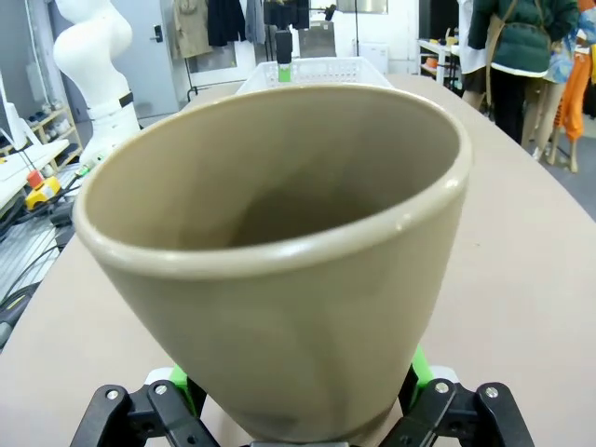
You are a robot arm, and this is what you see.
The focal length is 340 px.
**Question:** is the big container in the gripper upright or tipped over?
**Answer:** It's upright, with its open mouth facing up.

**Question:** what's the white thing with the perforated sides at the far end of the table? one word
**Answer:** Basket

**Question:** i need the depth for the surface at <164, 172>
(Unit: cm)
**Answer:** Looking through the camera, the surface at <164, 172> is about 9.7 centimetres away.

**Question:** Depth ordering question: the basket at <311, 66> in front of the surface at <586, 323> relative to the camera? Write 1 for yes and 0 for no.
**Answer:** 0

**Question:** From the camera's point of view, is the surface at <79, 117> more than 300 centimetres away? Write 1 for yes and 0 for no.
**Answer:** 1

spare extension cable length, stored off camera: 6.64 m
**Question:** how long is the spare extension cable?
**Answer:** The spare extension cable is 6.64 m long.

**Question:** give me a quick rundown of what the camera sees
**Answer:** A gripper with black and green fingers is around a large beige vessel above a pale tabletop. Behind it there's a white plastic basket, with a white robot arm off to the left. Clothes hang in the background and more clothing is on display at the right.

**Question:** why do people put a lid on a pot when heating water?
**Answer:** A lid traps heat and steam, so the water boils sooner.

